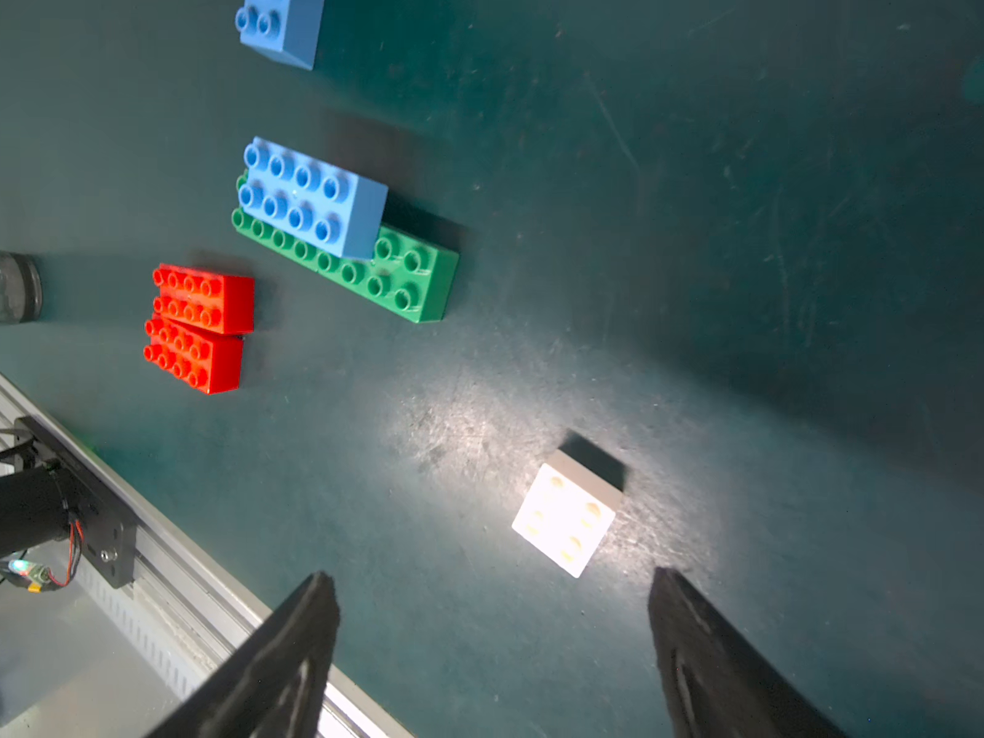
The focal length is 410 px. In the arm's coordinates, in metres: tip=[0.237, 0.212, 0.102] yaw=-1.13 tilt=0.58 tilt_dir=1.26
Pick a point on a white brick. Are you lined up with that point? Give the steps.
White brick: pixel (566, 517)
Going straight down, the gripper lands at: (562, 488)
Error right in the image ~ 0.002 m
Error up in the image ~ -0.011 m
Image right, in the arm's axes = (cos(yaw), sin(yaw)) = (cos(-1.13), sin(-1.13)) = (0.427, -0.904)
Image up, in the arm's axes = (-sin(yaw), cos(yaw)) = (0.904, 0.427)
Move = error right * image right + error up * image up = 0.002 * (0.427, -0.904) + (-0.011) * (0.904, 0.427) = (-0.009, -0.007) m
Goal = tip + move = (0.237, 0.212) + (-0.009, -0.007) = (0.228, 0.205) m
Length of the move = sqrt((-0.009)**2 + (-0.007)**2) = 0.011 m
Lined up (within 0.02 m)? 0.011 < 0.02, so yes
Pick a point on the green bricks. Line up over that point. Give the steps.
Green bricks: pixel (413, 274)
Going straight down, the gripper lands at: (562, 488)
Error right in the image ~ -0.068 m
Error up in the image ~ 0.082 m
Image right, in the arm's axes = (cos(yaw), sin(yaw)) = (cos(-1.13), sin(-1.13)) = (0.427, -0.904)
Image up, in the arm's axes = (-sin(yaw), cos(yaw)) = (0.904, 0.427)
Move = error right * image right + error up * image up = -0.068 * (0.427, -0.904) + 0.082 * (0.904, 0.427) = (0.045, 0.096) m
Goal = tip + move = (0.237, 0.212) + (0.045, 0.096) = (0.282, 0.308) m
Length of the move = sqrt(0.045**2 + 0.096**2) = 0.106 m
Lined up to begin with (within 0.02 m)? 0.106 >= 0.02, so no
